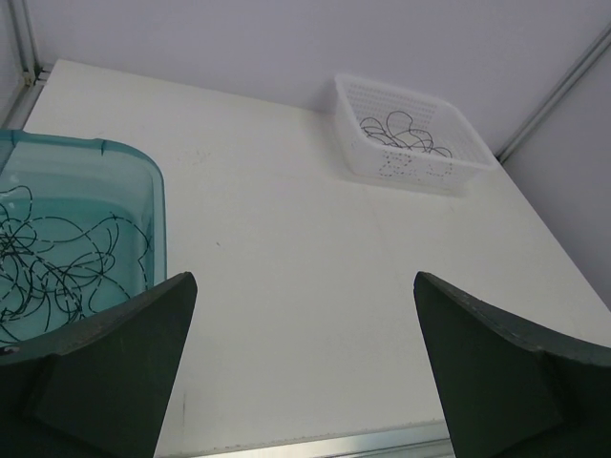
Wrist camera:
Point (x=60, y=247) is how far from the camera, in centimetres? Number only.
47.0
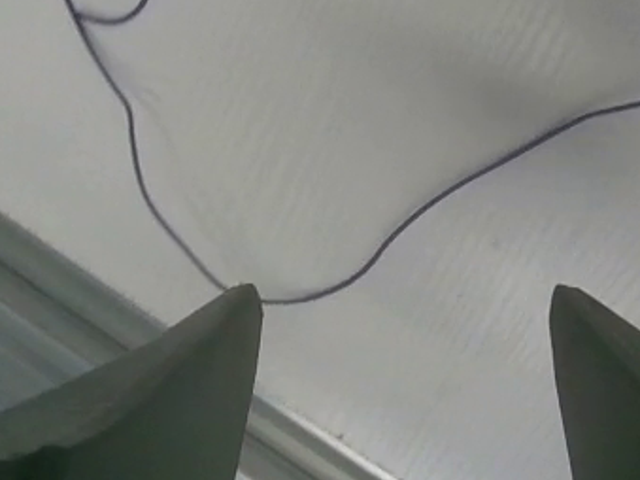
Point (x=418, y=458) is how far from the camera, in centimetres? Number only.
28.5
